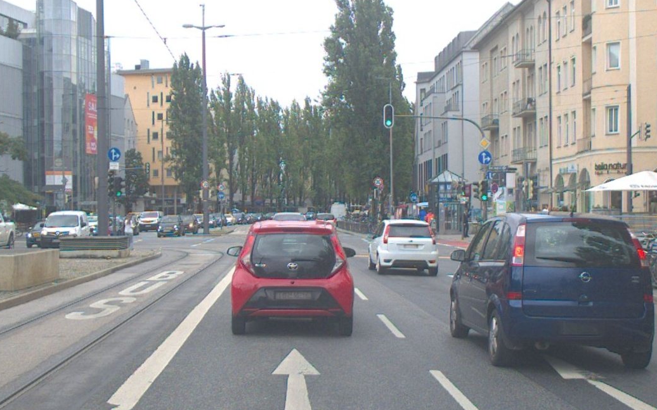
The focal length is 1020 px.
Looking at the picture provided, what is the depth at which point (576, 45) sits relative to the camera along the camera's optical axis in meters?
72.9

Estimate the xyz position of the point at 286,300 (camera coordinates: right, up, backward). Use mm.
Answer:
(-524, -1118, -12639)

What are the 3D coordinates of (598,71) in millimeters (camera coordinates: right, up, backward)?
(17353, 8143, -66257)

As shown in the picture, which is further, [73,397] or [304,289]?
[304,289]

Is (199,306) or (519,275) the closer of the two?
(519,275)

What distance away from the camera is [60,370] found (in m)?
10.1

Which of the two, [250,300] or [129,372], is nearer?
[129,372]

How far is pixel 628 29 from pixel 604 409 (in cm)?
6018

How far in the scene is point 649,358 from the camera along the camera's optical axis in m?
10.6

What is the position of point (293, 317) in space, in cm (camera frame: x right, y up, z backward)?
(-43, -133, -1263)

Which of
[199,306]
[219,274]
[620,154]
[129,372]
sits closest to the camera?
[129,372]

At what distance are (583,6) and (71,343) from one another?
2528 inches

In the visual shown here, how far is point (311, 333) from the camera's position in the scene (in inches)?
534

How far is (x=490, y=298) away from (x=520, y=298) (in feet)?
2.04

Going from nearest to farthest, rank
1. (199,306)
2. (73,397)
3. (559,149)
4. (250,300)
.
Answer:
(73,397) < (250,300) < (199,306) < (559,149)

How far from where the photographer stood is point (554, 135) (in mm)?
78908

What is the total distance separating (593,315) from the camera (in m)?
10.1

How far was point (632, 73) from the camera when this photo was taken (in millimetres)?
64888

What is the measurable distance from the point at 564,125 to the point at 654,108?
11917mm

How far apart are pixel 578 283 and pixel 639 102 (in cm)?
5771

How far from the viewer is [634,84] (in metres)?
64.9

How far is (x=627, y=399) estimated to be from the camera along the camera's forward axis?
29.4 feet

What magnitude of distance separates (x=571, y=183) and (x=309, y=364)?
66.8 m
